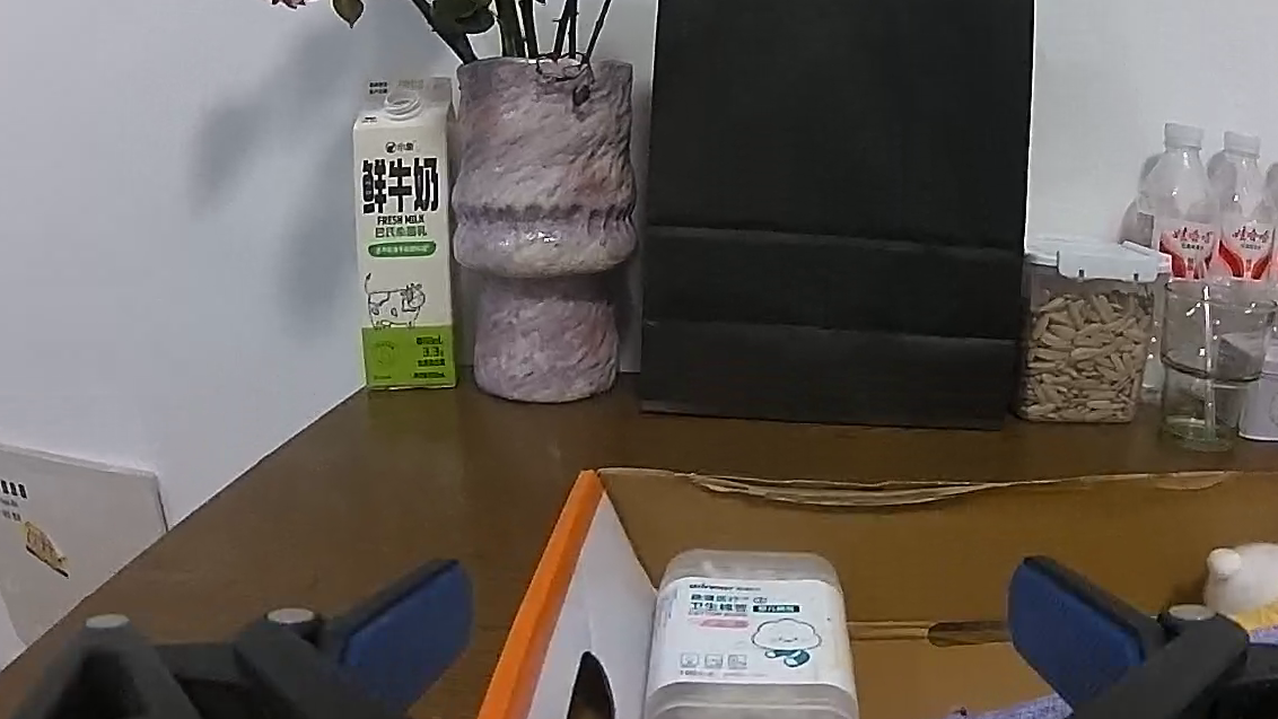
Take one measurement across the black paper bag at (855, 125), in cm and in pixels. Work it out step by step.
Real size ≈ 24.8 cm
Edge pixels: (652, 115), (1027, 135)
Size in pixels = √((1027 - 652)² + (135 - 115)²) = 376 px
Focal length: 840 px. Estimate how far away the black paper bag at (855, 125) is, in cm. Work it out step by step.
Depth = focal length · real size / size in pixels = 840 · 24.8 / 376 = 55.4 cm
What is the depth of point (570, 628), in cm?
22.5
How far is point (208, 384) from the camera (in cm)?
72.7
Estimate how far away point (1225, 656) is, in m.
0.08
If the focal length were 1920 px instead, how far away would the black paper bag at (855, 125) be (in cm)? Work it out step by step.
Depth = focal length · real size / size in pixels = 1920 · 24.8 / 376 = 126.6 cm
